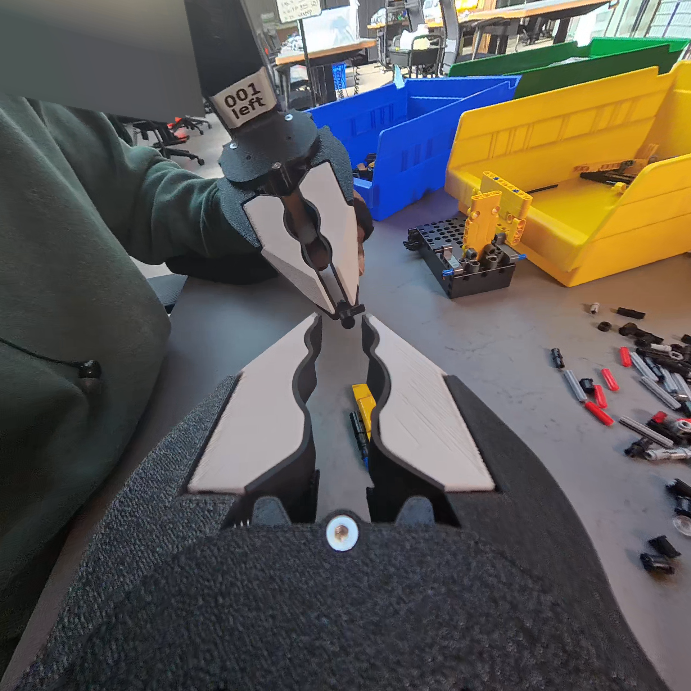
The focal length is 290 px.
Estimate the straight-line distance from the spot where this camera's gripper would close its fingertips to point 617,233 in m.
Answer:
0.221

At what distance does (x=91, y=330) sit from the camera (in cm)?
19.3

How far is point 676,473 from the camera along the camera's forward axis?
0.155 meters

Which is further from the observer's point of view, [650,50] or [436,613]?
[650,50]

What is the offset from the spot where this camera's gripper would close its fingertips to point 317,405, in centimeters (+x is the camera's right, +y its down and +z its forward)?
(-2.1, 5.8, 6.0)

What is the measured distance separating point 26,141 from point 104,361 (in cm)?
15.0

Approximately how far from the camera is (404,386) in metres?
0.090

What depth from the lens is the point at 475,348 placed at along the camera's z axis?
0.749 ft

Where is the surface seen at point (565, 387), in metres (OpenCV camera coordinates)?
(0.148, 0.029, 0.196)

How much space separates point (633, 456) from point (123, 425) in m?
0.311

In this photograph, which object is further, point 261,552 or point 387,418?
point 387,418

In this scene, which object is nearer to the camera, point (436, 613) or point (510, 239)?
point (436, 613)

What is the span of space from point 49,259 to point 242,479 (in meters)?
0.221

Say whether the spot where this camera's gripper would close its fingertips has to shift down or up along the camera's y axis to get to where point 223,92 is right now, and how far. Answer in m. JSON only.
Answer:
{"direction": "up", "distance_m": 0.142}

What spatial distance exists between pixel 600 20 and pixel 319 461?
6.263 m

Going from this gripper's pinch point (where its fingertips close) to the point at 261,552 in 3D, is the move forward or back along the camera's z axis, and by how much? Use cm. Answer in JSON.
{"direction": "back", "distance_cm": 10.4}

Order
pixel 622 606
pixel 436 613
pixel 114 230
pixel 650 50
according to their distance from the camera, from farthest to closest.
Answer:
pixel 650 50 > pixel 114 230 > pixel 622 606 > pixel 436 613

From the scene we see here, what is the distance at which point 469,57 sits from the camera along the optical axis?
8.818 feet

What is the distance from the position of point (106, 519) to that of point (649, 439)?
24.7 centimetres

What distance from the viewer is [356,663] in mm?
38

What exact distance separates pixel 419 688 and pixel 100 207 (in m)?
0.416

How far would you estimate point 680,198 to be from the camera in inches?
8.02

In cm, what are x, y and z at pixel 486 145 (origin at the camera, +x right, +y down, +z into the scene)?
(16.4, -23.4, 33.9)

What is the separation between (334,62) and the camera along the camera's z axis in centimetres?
213.8

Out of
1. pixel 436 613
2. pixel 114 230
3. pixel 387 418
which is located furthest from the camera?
pixel 114 230

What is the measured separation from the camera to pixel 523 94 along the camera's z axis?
17.39 inches

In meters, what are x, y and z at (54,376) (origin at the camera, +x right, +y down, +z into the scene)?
(-0.166, 0.018, 0.165)
